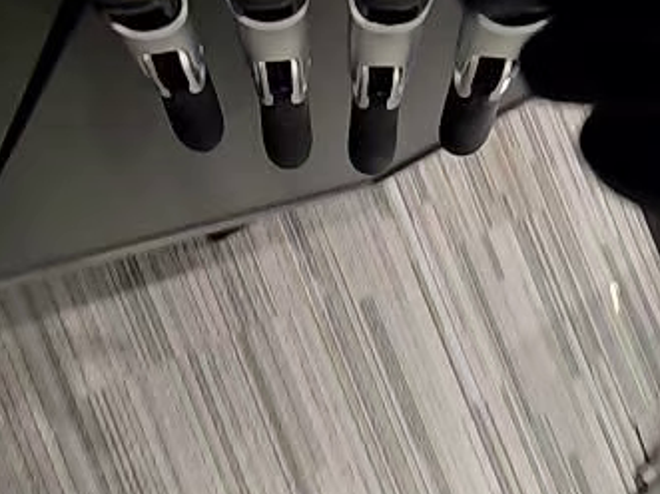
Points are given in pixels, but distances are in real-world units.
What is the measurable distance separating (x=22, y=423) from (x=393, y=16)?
1.999ft

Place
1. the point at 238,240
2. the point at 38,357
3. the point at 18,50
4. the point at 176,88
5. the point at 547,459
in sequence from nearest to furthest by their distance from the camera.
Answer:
the point at 176,88 → the point at 18,50 → the point at 38,357 → the point at 238,240 → the point at 547,459

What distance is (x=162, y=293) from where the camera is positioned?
2.373 feet

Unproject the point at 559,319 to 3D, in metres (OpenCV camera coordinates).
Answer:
(0.429, 0.137, 1.158)

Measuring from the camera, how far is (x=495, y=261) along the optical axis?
1091mm

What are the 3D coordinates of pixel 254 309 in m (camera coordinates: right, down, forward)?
(-0.096, 0.080, 0.787)

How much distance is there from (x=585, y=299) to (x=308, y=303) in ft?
2.17

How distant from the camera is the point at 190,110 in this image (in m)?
0.14

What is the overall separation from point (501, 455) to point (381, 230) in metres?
0.40

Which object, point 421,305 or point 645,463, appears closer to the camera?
point 421,305

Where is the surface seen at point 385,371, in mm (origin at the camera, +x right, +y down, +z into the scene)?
(79, 178, 882)

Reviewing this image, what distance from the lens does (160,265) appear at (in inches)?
28.82

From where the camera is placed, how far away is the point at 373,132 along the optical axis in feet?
0.51

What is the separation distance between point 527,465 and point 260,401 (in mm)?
502

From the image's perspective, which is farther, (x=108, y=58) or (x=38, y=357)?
(x=38, y=357)

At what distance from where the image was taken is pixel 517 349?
41.89 inches

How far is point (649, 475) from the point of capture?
1162mm

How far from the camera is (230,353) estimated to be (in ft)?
2.46

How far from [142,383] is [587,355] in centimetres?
85.5

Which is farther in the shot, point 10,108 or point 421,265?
point 421,265

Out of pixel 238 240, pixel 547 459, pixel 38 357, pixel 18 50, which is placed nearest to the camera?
pixel 18 50

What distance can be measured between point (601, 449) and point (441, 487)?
414mm

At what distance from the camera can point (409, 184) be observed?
3.347 feet
